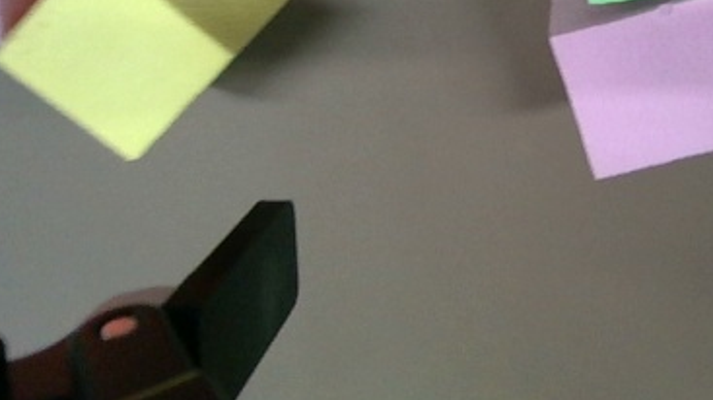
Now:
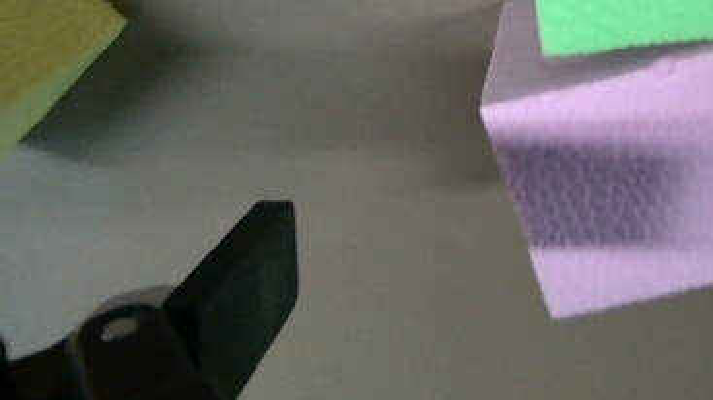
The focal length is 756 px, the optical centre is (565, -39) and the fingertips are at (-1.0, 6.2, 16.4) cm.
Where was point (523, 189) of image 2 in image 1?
[577, 90]
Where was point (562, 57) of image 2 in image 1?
[600, 4]
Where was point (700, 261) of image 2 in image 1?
[692, 137]
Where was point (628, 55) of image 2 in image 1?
[643, 2]
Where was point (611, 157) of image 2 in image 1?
[634, 68]
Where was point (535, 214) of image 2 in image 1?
[585, 108]
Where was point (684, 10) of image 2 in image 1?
out of view
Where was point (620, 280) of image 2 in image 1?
[641, 151]
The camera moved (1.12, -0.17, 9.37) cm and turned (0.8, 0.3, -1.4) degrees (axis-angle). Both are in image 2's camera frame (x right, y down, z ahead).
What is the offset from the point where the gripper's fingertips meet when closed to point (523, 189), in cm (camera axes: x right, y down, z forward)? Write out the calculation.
In image 1: (577, 90)
Lens distortion: small
Without the rotation = (577, 90) rotated by (-0.8, -0.3, 1.4) degrees = (570, 101)
Disparity in y = 101 - 189 = -88 px
Pixels from centre = 101 - (-39) = 140 px
Depth = (focal length * move down - pixels from centre * move ahead) / disparity = (756 * (-0.17) - 140 * 9.37) / (-88) = (-128.52 - 1311.8) / (-88) = -1440.32 / (-88) = 16.4 cm
Right of the camera = (x - centre x) * depth / focal length = (523 - 565) * 16.4 / 756 = -0.9 cm
Down from the camera = (y - centre y) * depth / focal length = (189 - (-39)) * 16.4 / 756 = 4.9 cm
From the fingertips = (right, down, depth) - fingertips = (-0.9, 4.9, 16.4) - (-1.0, 6.2, 16.4) = (0.1, -1.3, 0.0) cm
Between the fingers? maybe
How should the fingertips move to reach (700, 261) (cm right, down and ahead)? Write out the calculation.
In image 1: (692, 137)
Lens distortion: small
Without the rotation = (692, 137) rotated by (-0.8, -0.3, 1.4) degrees = (684, 151)
Disparity in y = 151 - 261 = -110 px
Pixels from centre = 151 - (-39) = 190 px
Depth = (focal length * move down - pixels from centre * move ahead) / disparity = (756 * (-0.17) - 190 * 9.37) / (-110) = (-128.52 - 1780.3) / (-110) = -1908.82 / (-110) = 17.4 cm
Right of the camera = (x - centre x) * depth / focal length = (700 - 565) * 17.4 / 756 = 3.1 cm
Down from the camera = (y - centre y) * depth / focal length = (261 - (-39)) * 17.4 / 756 = 6.9 cm
From the fingertips = (right, down, depth) - fingertips = (3.1, 6.9, 17.4) - (-1.0, 6.2, 16.4) = (4.1, 0.7, 1.0) cm
Between the fingers? maybe
